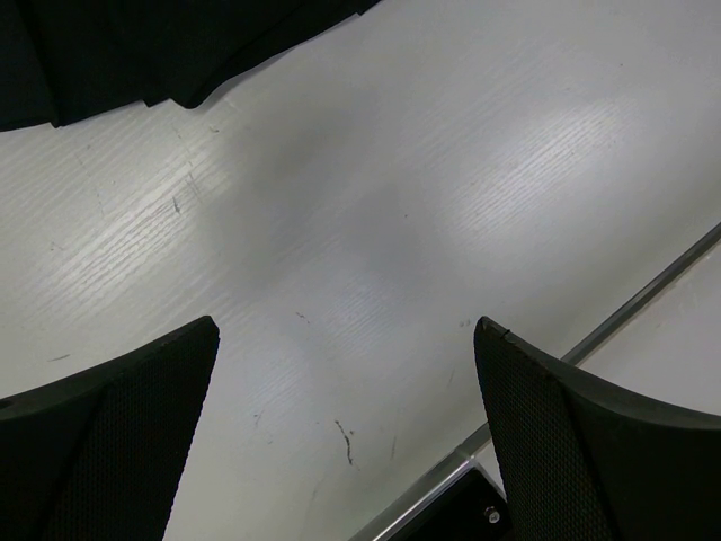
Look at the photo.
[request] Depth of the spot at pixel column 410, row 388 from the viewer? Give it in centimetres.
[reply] Roughly 32.9 centimetres from the viewpoint.
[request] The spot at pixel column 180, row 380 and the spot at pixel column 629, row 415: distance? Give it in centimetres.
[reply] They're about 10.4 centimetres apart.
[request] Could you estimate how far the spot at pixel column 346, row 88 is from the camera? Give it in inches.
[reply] 10.6 inches or so.
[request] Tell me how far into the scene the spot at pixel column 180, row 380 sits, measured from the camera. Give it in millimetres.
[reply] The depth is 119 millimetres.
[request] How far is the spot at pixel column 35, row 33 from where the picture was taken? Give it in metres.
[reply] Approximately 0.220 metres.
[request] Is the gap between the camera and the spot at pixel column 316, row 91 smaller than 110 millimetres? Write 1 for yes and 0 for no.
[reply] 0
